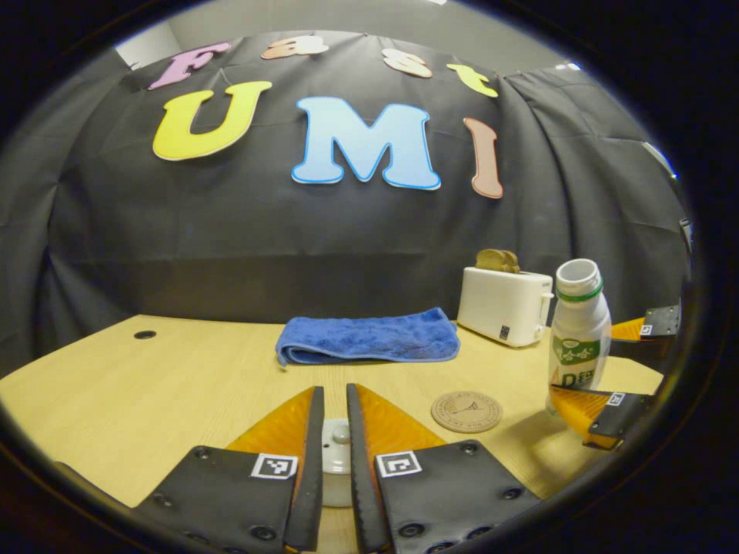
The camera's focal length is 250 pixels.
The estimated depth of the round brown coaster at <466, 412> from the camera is 9.9 in.
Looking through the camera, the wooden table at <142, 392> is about 7.6 in away.
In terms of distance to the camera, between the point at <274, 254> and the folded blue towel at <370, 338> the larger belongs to the point at <274, 254>.
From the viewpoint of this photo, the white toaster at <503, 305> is 18.5 in away.
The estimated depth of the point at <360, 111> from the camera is 21.4 in.
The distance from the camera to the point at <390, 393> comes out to 12.4 in.
